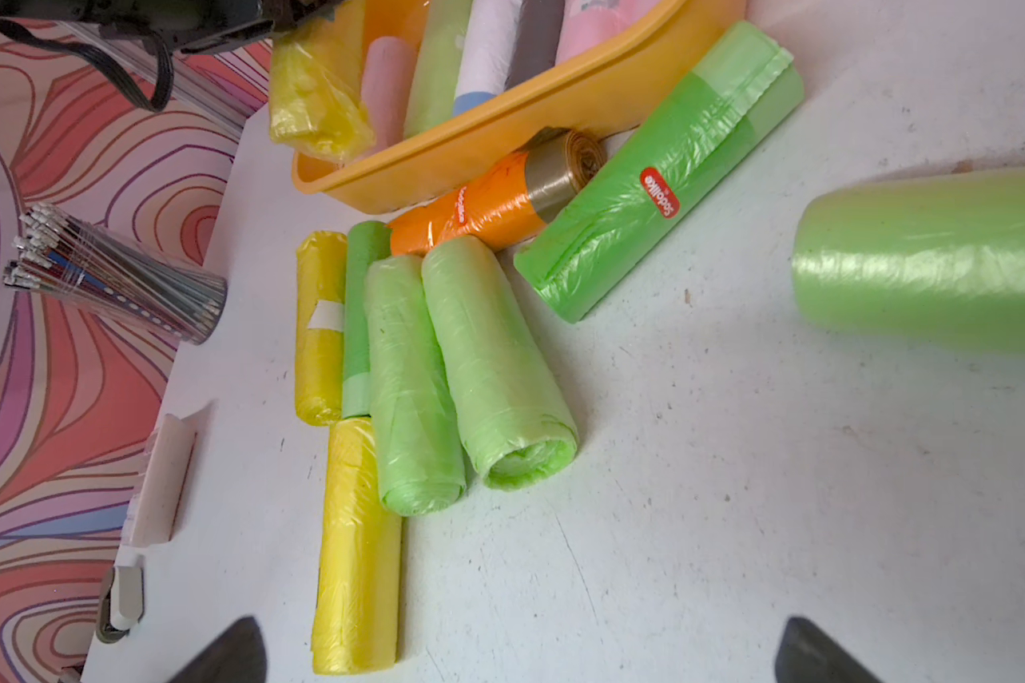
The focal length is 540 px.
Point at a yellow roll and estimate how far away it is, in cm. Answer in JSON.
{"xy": [362, 530], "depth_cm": 31.1}
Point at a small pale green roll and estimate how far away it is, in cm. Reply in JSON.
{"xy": [420, 460], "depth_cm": 28.6}
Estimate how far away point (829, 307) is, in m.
0.190
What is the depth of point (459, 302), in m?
0.298
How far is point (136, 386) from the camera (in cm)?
71.2
